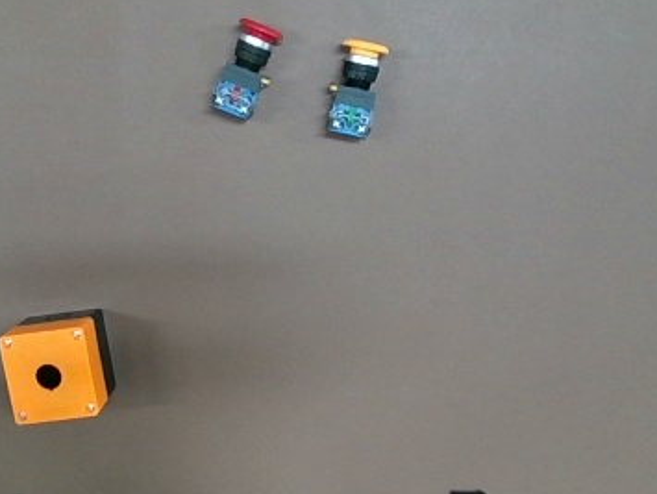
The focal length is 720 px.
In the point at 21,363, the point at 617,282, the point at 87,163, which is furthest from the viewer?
the point at 617,282

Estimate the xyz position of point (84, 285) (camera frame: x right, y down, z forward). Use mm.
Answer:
(-218, 35, 626)

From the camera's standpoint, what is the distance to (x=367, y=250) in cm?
63.4

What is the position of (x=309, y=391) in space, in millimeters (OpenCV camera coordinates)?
(-18, 131, 652)

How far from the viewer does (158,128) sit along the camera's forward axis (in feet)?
1.99

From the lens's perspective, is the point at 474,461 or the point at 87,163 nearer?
the point at 87,163

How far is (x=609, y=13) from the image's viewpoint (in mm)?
611

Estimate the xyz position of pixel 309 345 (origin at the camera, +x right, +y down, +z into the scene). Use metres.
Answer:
(-0.017, 0.088, 0.645)

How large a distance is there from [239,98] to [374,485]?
0.37 m

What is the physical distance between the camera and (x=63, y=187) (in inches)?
24.08

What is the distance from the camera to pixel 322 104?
24.07 inches

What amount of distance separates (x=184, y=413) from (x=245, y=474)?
8.1cm

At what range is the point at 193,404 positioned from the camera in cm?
64.9

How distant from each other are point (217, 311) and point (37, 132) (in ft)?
0.72

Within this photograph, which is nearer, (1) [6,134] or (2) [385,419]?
(1) [6,134]

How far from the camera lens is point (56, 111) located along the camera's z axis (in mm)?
601

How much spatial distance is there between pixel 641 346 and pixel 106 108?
0.52m

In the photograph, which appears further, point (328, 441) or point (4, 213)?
point (328, 441)

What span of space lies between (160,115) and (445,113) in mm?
243

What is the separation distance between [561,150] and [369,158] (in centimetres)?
16.6

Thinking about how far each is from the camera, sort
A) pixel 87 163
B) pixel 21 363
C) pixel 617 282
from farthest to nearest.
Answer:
pixel 617 282 → pixel 87 163 → pixel 21 363

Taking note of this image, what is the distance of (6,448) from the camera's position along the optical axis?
0.65 m

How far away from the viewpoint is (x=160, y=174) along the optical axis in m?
0.61
